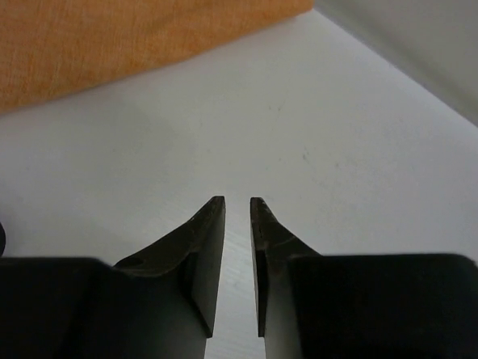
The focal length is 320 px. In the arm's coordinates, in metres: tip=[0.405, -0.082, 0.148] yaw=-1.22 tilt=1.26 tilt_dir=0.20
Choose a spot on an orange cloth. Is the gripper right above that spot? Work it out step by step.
Orange cloth: at (75, 31)
Spot straight below the gripper: (180, 238)
Offset right in the image ≈ -0.102 m
Offset up in the image ≈ 0.155 m
Image right, in the arm's axes = (cos(yaw), sin(yaw)) = (cos(-1.22), sin(-1.22)) = (0.344, -0.939)
Image up, in the arm's axes = (-sin(yaw), cos(yaw)) = (0.939, 0.344)
Move = offset right × image right + offset up × image up = -0.102 × (0.344, -0.939) + 0.155 × (0.939, 0.344) = (0.110, 0.149) m
Target = tip + move = (0.405, -0.082) + (0.110, 0.149) = (0.515, 0.067) m
Distance to move = √(0.110² + 0.149²) = 0.185 m
Lined up (within 0.02 m)? 0.185 ≥ 0.02, so no
